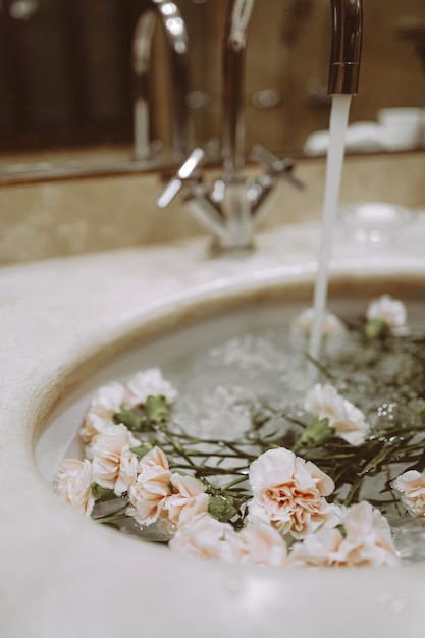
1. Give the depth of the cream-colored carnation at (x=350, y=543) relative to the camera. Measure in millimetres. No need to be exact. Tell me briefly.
Looks like 388 mm.
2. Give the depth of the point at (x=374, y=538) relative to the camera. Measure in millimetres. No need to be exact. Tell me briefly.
Looks like 388 mm.
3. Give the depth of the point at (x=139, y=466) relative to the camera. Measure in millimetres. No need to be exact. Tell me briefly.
Looks like 463 mm.
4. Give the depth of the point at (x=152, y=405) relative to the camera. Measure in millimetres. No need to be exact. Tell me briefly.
Looks like 548 mm.
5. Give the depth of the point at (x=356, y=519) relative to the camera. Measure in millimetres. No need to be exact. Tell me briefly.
Looks like 398 mm.
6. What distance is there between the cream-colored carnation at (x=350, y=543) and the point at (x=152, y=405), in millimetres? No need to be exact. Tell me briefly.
Around 206 mm.
